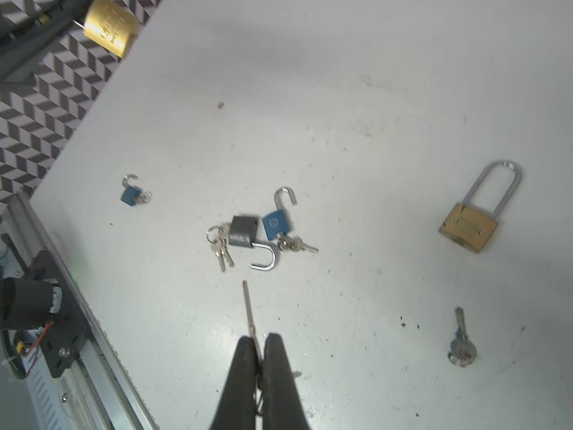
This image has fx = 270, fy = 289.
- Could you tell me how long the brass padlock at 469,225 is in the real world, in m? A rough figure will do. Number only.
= 0.08
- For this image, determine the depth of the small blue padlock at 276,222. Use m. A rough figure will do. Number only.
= 0.28
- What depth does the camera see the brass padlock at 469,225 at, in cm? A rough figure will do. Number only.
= 21
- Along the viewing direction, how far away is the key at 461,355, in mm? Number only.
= 191
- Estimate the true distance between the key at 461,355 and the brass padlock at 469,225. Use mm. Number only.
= 89
